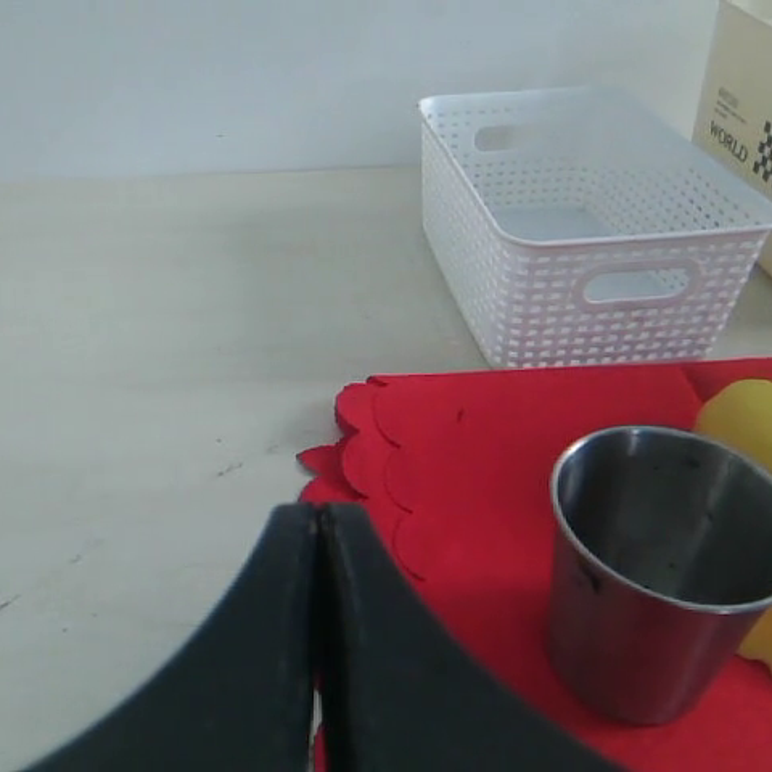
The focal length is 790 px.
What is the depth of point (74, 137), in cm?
64.1
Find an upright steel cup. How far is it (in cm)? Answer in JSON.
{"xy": [673, 573], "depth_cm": 29.7}
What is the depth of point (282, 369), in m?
0.448
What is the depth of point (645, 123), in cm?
51.6
